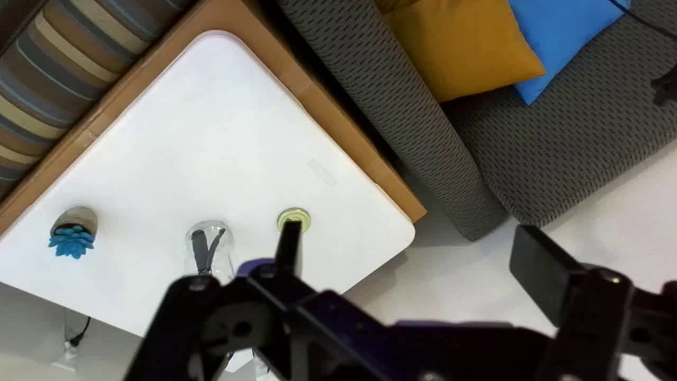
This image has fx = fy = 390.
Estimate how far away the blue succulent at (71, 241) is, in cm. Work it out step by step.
Real size ≈ 4.6 cm
Opposite edges: (69, 254), (74, 225)
Apparent size = √((74 - 69)² + (254 - 225)²) = 29 px
Depth = focal length · real size / apparent size = 390 · 4.6 / 29 = 61.9 cm
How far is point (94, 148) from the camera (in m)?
0.594
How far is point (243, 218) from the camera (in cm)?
73.7
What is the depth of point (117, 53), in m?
0.579
